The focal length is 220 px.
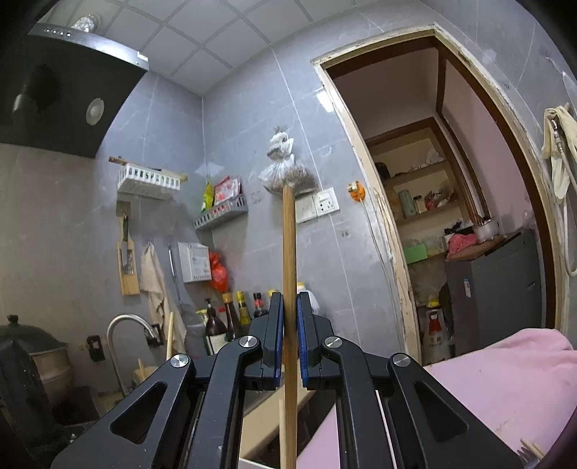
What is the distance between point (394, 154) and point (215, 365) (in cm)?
227.9

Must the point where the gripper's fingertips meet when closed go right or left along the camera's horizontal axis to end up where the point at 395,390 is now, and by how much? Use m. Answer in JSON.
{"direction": "right", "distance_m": 0.035}

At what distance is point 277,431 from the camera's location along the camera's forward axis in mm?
294

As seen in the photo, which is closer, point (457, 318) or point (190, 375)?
point (190, 375)

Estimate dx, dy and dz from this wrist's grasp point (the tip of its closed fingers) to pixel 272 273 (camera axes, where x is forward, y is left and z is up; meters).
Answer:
(0.743, 0.055, -0.091)

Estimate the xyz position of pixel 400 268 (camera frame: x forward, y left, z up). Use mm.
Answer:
(650, -370, -89)

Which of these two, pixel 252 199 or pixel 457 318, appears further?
pixel 457 318

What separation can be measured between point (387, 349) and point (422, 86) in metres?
2.06

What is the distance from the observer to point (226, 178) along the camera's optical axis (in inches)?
38.60

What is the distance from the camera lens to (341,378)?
0.06 meters

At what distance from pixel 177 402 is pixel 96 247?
0.78 m

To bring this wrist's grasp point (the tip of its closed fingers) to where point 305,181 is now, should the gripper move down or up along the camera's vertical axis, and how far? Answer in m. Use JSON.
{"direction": "up", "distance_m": 0.246}

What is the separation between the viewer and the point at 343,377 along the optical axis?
61 mm

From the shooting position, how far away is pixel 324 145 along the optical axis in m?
0.79

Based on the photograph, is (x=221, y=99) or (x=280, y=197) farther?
(x=221, y=99)

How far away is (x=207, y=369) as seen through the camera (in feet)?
0.22

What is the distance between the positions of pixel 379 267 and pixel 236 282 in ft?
2.00

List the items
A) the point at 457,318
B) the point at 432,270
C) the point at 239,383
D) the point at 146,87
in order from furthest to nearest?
the point at 432,270, the point at 457,318, the point at 146,87, the point at 239,383

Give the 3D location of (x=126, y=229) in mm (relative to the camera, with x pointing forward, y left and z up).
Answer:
(649, 579, 42)

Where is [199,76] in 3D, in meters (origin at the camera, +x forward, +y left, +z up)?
(1.053, 0.560, 1.058)

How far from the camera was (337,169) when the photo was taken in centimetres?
76.4

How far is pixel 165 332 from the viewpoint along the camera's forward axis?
64.5 cm

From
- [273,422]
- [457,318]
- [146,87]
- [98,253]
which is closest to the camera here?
[273,422]

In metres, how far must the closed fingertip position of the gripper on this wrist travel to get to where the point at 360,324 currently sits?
0.67

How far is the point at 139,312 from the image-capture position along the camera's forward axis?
24.42 inches

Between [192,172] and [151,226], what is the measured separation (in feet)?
1.32

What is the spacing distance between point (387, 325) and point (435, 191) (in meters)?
1.64
